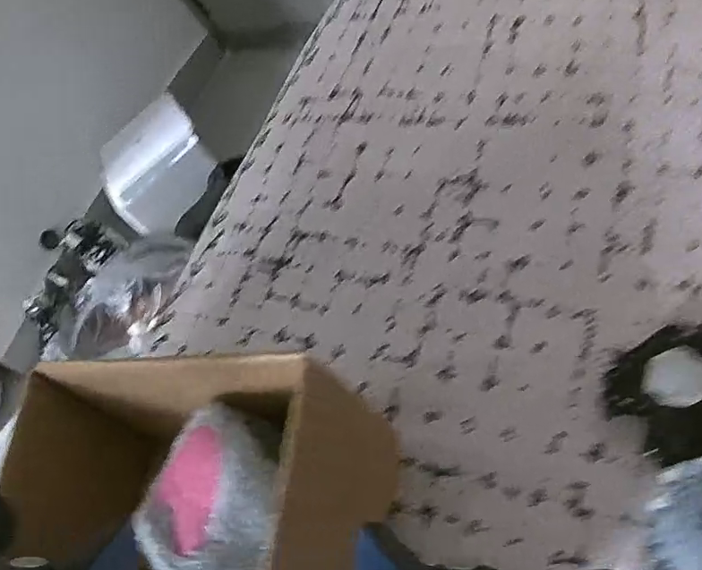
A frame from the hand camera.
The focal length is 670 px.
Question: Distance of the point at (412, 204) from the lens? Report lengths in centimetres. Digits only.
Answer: 37.3

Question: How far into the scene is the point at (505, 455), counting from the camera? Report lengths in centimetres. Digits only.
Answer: 27.6

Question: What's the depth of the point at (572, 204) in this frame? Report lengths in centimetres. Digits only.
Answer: 32.5

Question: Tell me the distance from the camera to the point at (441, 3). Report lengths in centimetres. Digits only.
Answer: 44.7

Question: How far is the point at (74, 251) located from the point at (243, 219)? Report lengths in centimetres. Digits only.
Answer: 88.8

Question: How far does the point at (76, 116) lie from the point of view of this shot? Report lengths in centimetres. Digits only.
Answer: 129.7

